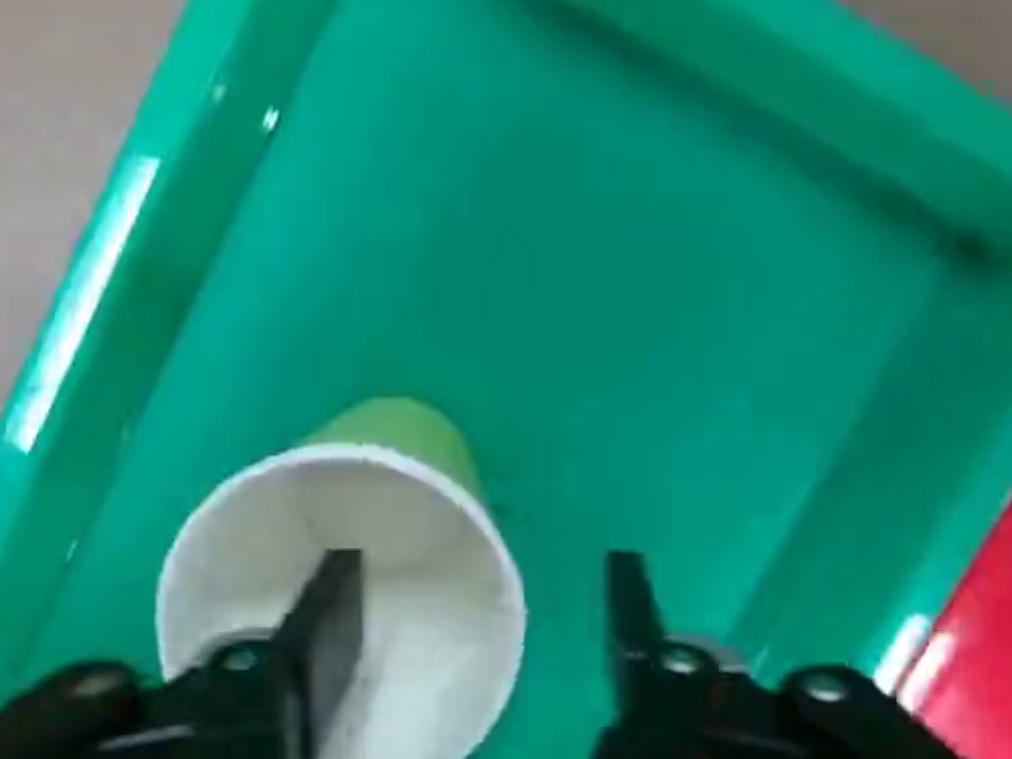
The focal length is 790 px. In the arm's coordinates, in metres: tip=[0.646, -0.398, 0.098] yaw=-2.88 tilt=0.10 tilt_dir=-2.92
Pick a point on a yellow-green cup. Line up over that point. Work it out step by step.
Yellow-green cup: pixel (415, 535)
Where the gripper would land: (485, 575)
Error right in the picture ≈ -0.018 m
Error up in the picture ≈ -0.012 m, after correcting for the viewing angle (in raw pixels, the point is above the landing spot)
Picture right, in the arm's axes = (cos(yaw), sin(yaw)) = (cos(-2.88), sin(-2.88)) = (-0.966, -0.259)
Picture up, in the arm's axes = (-sin(yaw), cos(yaw)) = (0.259, -0.966)
Move = error right * picture right + error up * picture up = -0.018 * (-0.966, -0.259) + (-0.012) * (0.259, -0.966) = (0.014, 0.016) m
Target = tip + move = (0.646, -0.398) + (0.014, 0.016) = (0.660, -0.382) m
Length of the move = sqrt(0.014^2 + 0.016^2) = 0.021 m
Lined up already (within 0.02 m)? 0.021 >= 0.02, so no
